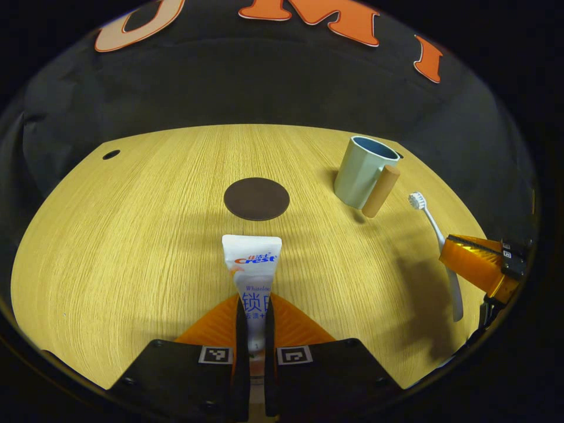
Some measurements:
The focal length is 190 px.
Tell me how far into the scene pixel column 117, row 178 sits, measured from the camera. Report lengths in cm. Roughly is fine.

Roughly 27 cm.

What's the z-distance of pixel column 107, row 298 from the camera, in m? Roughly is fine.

The camera is 0.12 m from pixel column 107, row 298.

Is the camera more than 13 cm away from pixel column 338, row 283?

yes

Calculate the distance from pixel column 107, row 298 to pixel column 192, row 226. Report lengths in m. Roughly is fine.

My estimate is 0.16 m.

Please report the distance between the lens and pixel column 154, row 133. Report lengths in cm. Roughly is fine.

That's 44 cm.

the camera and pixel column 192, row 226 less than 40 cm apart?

yes

